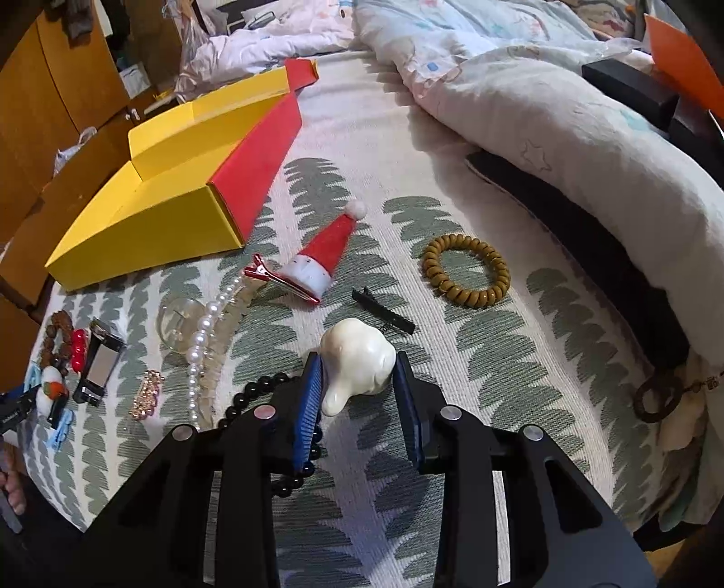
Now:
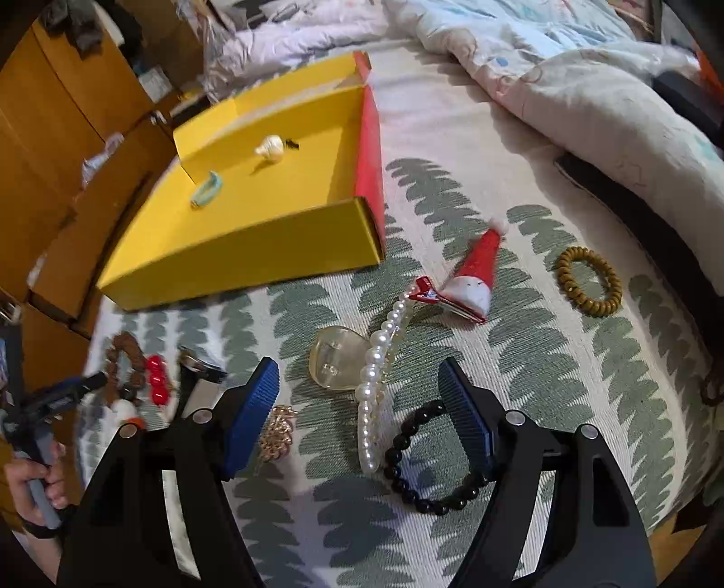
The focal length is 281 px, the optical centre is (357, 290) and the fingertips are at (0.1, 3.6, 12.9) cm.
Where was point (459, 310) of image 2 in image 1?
[292, 289]
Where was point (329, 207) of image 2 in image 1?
[190, 193]
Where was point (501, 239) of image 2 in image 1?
[358, 225]
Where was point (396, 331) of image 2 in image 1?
[229, 303]
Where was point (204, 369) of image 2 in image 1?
[104, 336]
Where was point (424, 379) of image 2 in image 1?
[260, 355]
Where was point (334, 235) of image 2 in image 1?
[197, 219]
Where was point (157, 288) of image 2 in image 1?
[86, 268]
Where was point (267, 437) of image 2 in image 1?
[140, 398]
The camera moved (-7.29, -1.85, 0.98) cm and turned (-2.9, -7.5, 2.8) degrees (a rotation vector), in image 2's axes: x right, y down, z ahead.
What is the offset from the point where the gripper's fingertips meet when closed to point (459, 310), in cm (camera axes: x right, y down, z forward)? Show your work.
In image 1: (292, 289)
Lens distortion: small
Corrected for the turn = (292, 289) rotated by (2.9, 7.5, -2.8) degrees = (329, 277)
Disparity in x = 329 - 459 = -130 px
Pixels from centre = 329 - 357 = -28 px
Depth = (focal length · move right - pixels from centre · move ahead) / disparity = (281 · (-7.29) - (-28) · 0.98) / (-130) = (-2048.49 - (-27.44)) / (-130) = -2021.05 / (-130) = 15.5 cm
Right of the camera ≈ 6.0 cm
Down from the camera ≈ 1.2 cm
Offset = (right, down, depth) - fingertips = (6.0, 1.2, 15.5) - (0.1, 3.6, 12.9) = (5.9, -2.4, 2.6) cm
Between the fingers? no
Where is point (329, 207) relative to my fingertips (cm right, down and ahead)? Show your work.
In image 1: (190, 193)
Lens distortion: too large to triangulate
Depth ≈ 14.3 cm
Right of the camera ≈ -1.5 cm
Down from the camera ≈ -4.4 cm
Offset = (right, down, depth) - fingertips = (-1.5, -4.4, 14.3) - (0.1, 3.6, 12.9) = (-1.6, -8.0, 1.4) cm
Between the fingers? no
